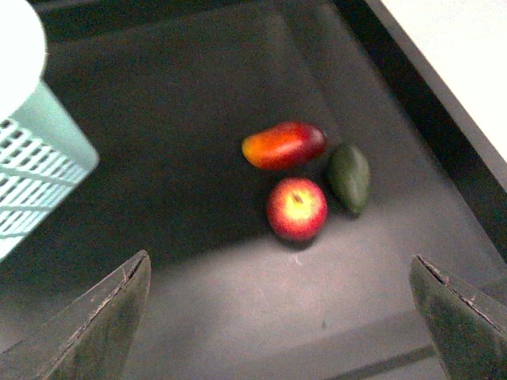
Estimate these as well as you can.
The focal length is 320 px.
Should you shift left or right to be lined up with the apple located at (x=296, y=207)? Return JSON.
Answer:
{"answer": "right"}
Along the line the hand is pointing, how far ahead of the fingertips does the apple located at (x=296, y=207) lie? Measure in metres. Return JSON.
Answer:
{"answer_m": 0.248}
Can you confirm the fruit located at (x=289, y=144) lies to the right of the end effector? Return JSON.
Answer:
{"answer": true}
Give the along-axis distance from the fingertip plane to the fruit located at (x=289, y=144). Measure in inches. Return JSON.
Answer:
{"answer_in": 13.8}
